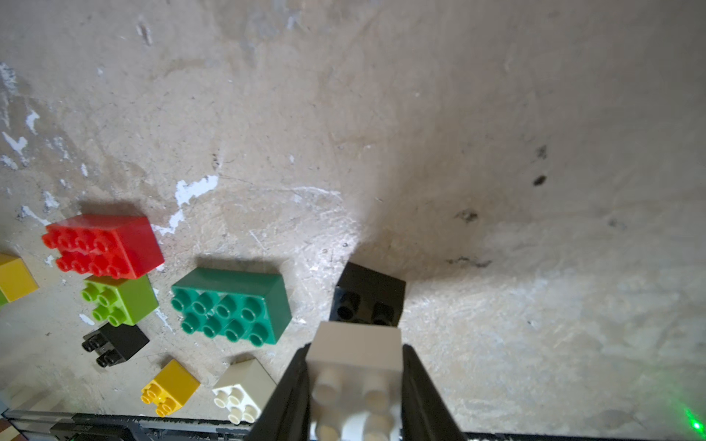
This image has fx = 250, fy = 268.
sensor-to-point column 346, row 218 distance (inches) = 4.7
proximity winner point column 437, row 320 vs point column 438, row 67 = point column 438, row 67
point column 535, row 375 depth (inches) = 4.9
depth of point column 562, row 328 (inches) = 4.4
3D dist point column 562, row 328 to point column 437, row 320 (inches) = 2.1
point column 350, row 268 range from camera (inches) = 4.9
